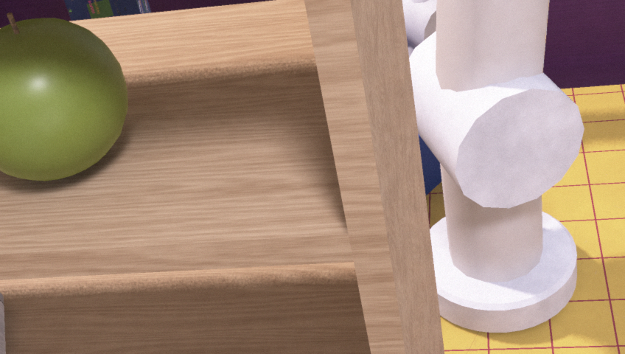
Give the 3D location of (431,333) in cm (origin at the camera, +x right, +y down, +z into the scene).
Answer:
(7.9, 10.4, 64.9)

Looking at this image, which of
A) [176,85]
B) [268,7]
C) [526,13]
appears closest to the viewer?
[176,85]

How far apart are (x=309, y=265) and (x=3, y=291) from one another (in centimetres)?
22.0

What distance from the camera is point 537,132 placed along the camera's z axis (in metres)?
0.716

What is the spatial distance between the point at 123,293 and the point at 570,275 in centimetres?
38.0

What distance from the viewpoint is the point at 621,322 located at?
813 millimetres

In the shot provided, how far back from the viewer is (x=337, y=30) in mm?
355

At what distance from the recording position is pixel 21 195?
480 mm

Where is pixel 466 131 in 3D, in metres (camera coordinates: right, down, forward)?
(0.110, -0.032, 0.696)

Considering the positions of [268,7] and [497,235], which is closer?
[268,7]

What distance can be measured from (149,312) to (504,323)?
0.318 meters

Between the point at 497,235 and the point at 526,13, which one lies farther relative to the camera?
the point at 497,235

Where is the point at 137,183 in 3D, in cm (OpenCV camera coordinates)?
(-8.5, 0.3, 47.2)

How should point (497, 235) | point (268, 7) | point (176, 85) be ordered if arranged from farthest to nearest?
point (497, 235) → point (268, 7) → point (176, 85)

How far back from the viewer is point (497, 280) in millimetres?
823

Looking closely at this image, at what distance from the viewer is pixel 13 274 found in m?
0.455

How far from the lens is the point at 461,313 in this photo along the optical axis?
2.696ft

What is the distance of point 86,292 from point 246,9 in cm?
22.9

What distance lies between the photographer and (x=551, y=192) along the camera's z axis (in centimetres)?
95.5

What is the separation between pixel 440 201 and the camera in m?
0.971

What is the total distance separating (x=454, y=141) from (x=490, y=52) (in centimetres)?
6.8

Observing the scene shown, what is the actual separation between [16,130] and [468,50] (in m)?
0.360
